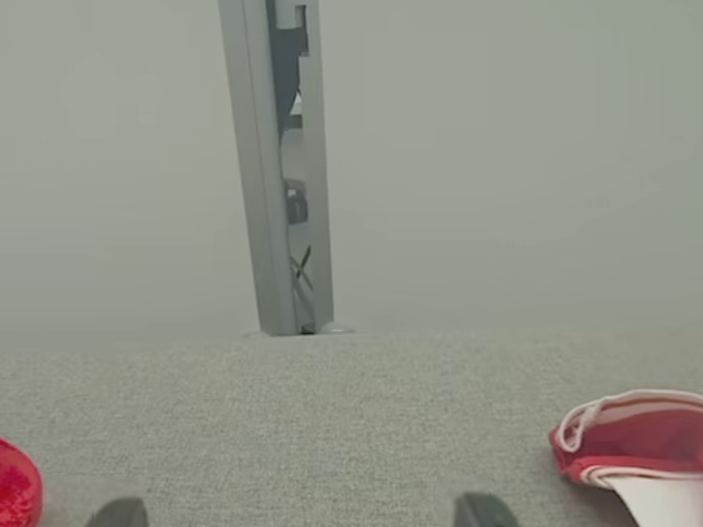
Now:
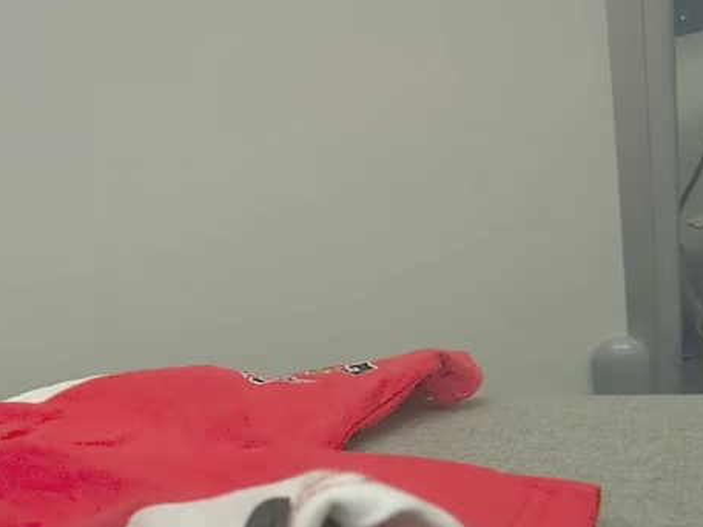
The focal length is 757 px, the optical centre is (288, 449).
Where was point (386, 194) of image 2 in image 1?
[64, 206]
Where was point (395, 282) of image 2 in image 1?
[74, 280]
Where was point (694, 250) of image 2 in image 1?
[295, 267]
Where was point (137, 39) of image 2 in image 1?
out of view
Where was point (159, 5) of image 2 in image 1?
out of view
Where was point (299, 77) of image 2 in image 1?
out of view
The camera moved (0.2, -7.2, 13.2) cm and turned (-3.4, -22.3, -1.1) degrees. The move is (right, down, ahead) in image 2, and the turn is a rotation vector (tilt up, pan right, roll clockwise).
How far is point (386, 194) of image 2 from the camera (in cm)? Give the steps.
Same point in image 1: (64, 206)
Lens distortion: small
With the camera's turn undone = (64, 206) rotated by (3.4, 22.3, 1.1) degrees = (369, 163)
Disparity in y = 163 - 194 = -31 px
Pixels from centre = 163 - 449 = -286 px
Depth = (focal length * move down - pixels from centre * move ahead) / disparity = (757 * (-7.2) - (-286) * 13.2) / (-31) = (-5450.4 - (-3775.2)) / (-31) = -1675.2 / (-31) = 54.0 cm
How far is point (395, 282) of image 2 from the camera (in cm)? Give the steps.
Same point in image 1: (74, 280)
Lens distortion: small
With the camera's turn undone = (74, 280) rotated by (3.4, 22.3, 1.1) degrees = (377, 236)
Disparity in y = 236 - 282 = -46 px
Pixels from centre = 236 - 449 = -213 px
Depth = (focal length * move down - pixels from centre * move ahead) / disparity = (757 * (-7.2) - (-213) * 13.2) / (-46) = (-5450.4 - (-2811.6)) / (-46) = -2638.8 / (-46) = 57.4 cm
